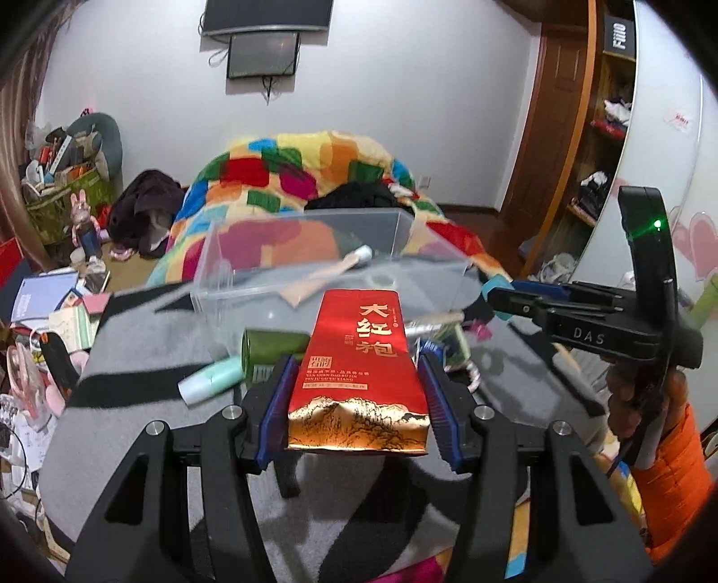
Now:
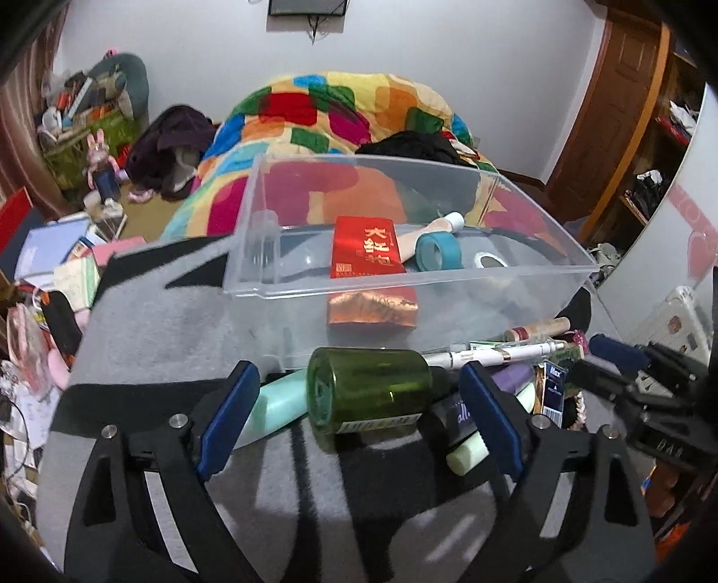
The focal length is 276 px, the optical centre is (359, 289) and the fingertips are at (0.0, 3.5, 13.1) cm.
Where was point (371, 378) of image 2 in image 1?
[270, 338]
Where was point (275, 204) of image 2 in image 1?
[232, 256]
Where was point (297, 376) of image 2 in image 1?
[237, 356]
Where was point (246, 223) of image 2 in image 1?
[204, 266]
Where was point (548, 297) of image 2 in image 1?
[436, 293]
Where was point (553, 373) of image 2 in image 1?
[428, 347]
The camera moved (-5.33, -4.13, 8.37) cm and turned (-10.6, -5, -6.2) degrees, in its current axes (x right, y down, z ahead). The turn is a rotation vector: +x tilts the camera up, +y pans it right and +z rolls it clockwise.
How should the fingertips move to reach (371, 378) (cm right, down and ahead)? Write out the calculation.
In image 1: (270, 338)
Lens distortion: small
With the camera's turn undone = (270, 338) rotated by (10.6, 5, 6.2) degrees = (295, 278)
Shift in y = 278 - 378 = -100 px
Pixels from centre = 278 - 289 = -11 px
Depth = (focal length × move down - pixels from centre × move ahead) / shift = (276 × (-4.13) - (-11) × 8.37) / (-100) = (-1139.88 - (-92.07)) / (-100) = -1047.81 / (-100) = 10.5 cm
Right of the camera = (x - centre x) × depth / focal length = (371 - 359) × 10.5 / 276 = 0.5 cm
Down from the camera = (y - centre y) × depth / focal length = (378 - 289) × 10.5 / 276 = 3.4 cm
From the fingertips = (right, down, depth) - fingertips = (0.5, 3.4, 10.5) - (0.0, 3.5, 13.1) = (0.5, -0.1, -2.6) cm
Would the fingertips close on that exact spot? yes
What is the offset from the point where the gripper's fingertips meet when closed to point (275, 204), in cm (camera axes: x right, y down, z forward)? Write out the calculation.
In image 1: (232, 256)
Lens distortion: too large to triangulate
Depth by eye ≈ 23.6 cm
Right of the camera ≈ -7.6 cm
Down from the camera ≈ -7.7 cm
From the fingertips = (right, down, depth) - fingertips = (-7.6, -7.7, 23.6) - (0.0, 3.5, 13.1) = (-7.6, -11.2, 10.5) cm
Would the fingertips close on that exact spot? no
